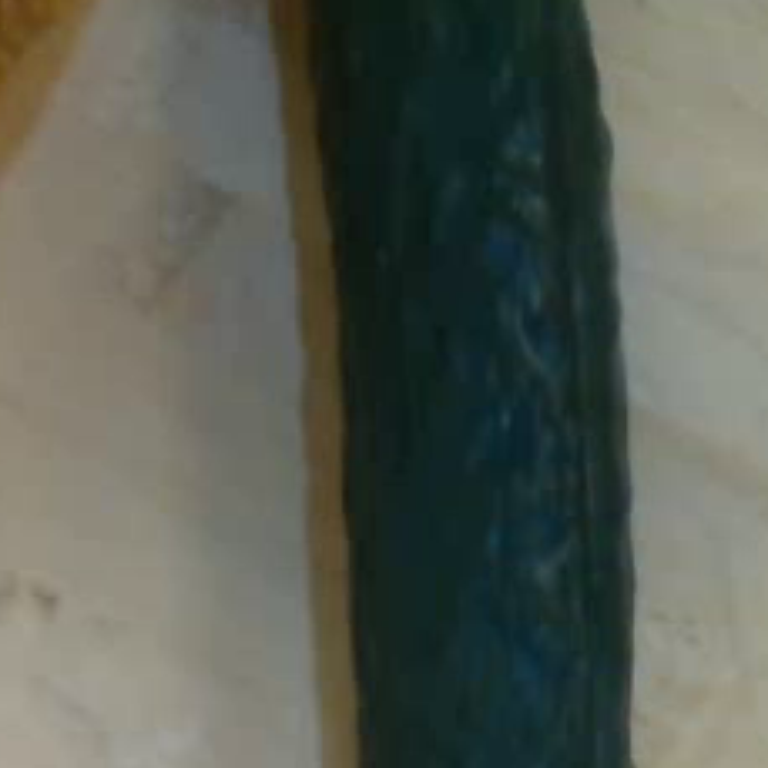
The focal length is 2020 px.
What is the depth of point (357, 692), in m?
0.27
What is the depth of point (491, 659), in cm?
25.7
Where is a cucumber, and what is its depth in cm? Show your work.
Location: (467, 155)
Edge pixels: (345, 507), (630, 490)
Size in pixels = sqrt((630 - 345)**2 + (507 - 490)**2) = 286 px
Real size ~ 3.7 cm
Depth = focal length * real size / size in pixels = 2020 * 3.7 / 286 = 26.1 cm
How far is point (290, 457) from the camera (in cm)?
30.2
